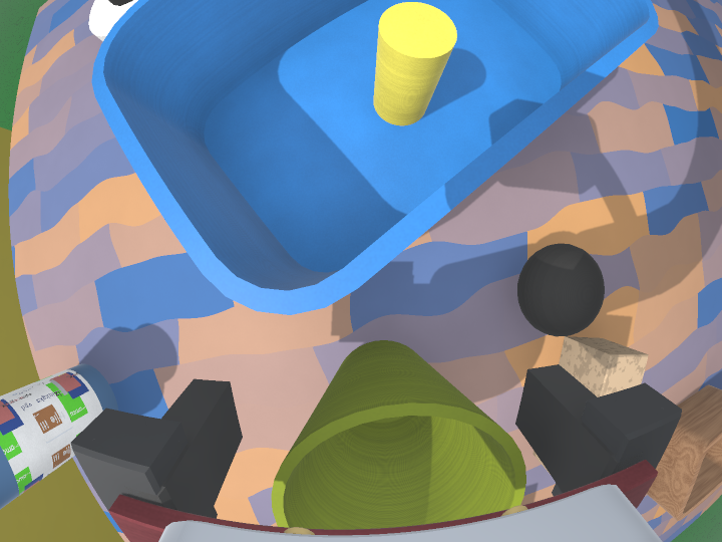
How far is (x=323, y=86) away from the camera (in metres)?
0.147

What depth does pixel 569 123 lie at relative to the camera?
0.490ft

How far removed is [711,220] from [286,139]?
0.314 meters

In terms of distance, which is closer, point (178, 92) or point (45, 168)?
point (178, 92)

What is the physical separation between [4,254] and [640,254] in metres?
0.722

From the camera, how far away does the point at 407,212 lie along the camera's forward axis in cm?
14.9

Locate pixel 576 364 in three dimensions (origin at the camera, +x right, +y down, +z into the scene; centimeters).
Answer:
(11.0, 4.8, 13.9)

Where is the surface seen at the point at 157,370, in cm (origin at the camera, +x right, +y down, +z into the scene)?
(-11.6, 5.7, 15.7)

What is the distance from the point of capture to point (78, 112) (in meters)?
0.150

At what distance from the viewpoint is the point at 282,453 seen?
0.519ft

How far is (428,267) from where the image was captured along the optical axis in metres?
0.153

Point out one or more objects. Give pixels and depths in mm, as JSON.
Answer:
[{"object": "bin", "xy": [327, 129], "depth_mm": 148}, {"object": "ball", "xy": [561, 290], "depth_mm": 115}, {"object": "bottle", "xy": [46, 425], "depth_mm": 98}, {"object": "cylinder", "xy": [410, 59], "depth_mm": 90}, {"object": "cup", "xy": [395, 451], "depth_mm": 129}]

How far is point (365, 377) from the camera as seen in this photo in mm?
91

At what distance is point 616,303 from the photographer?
15.4 centimetres

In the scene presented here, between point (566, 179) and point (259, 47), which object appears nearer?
point (259, 47)

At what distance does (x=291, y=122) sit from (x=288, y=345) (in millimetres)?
109

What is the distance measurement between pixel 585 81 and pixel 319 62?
0.420 ft

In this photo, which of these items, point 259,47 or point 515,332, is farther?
point 515,332
